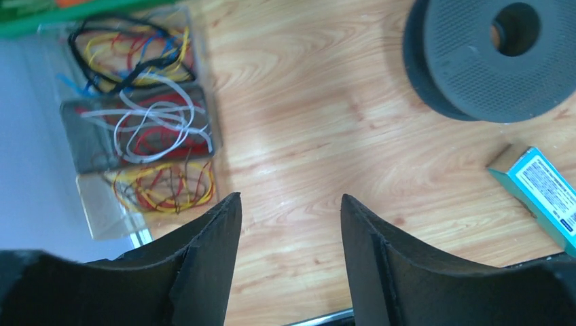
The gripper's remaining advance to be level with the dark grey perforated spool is 19.5cm.
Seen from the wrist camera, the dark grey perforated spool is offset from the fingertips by 20.6cm right.
